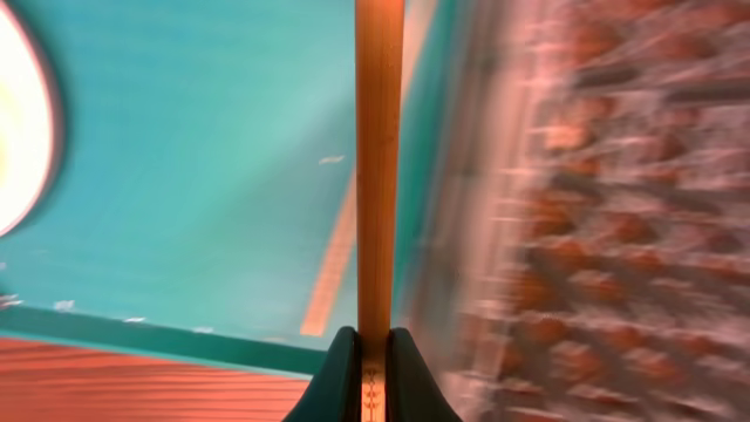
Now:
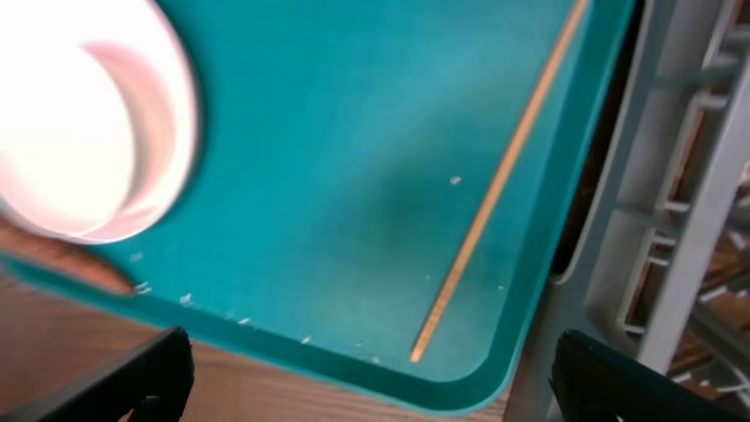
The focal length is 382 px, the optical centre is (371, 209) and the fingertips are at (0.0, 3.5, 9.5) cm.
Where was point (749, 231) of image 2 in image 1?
[589, 193]
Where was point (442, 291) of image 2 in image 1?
[323, 265]
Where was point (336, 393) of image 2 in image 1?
[243, 378]
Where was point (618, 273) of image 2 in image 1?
[474, 229]
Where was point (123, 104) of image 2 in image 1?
out of view
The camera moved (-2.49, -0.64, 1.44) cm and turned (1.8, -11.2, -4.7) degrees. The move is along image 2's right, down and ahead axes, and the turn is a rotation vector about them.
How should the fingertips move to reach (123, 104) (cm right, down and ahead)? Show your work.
Same point in image 1: out of view, so can't triangulate
Depth by eye ≈ 20.8 cm
Right of the camera ≈ -13.7 cm
Down from the camera ≈ -5.8 cm
From the fingertips = (right, down, depth) - fingertips = (-13.7, -5.8, 20.8) - (0.0, 3.5, 9.5) = (-13.7, -9.3, 11.3) cm
Would closing now pinch that exact spot? no
